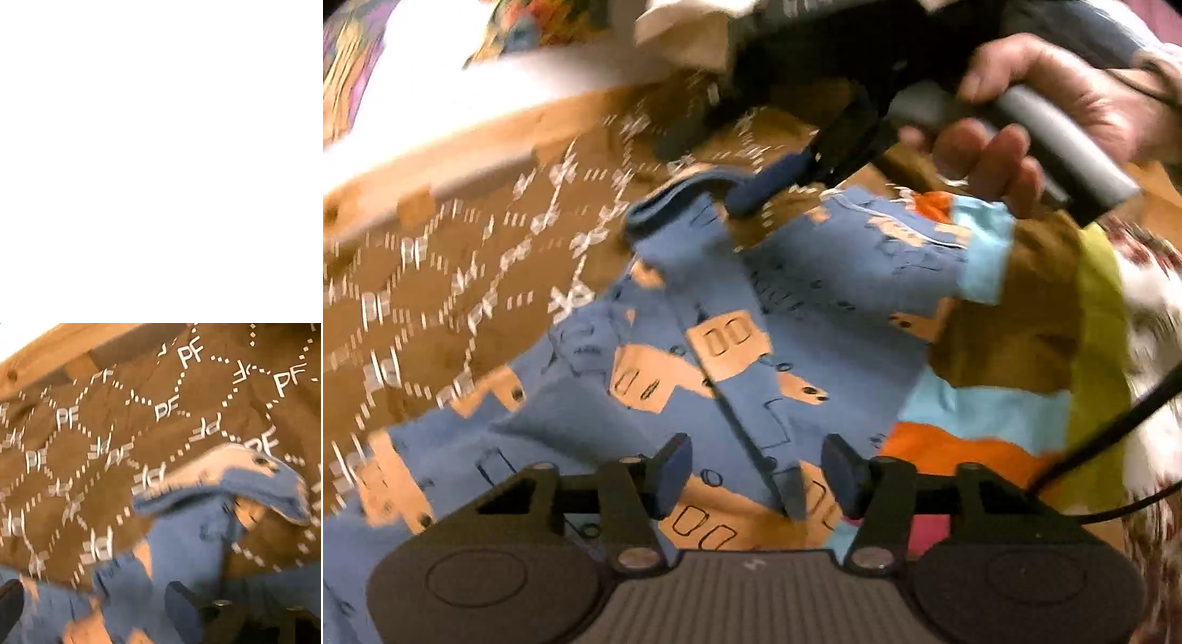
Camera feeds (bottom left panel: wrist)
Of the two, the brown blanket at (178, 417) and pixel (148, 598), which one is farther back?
the brown blanket at (178, 417)

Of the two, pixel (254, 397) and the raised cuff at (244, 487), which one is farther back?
pixel (254, 397)

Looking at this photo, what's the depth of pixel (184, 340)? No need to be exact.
34 cm

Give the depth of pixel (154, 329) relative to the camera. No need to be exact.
40 cm

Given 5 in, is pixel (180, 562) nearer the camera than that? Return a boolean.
false

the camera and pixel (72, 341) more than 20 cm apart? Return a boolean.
true

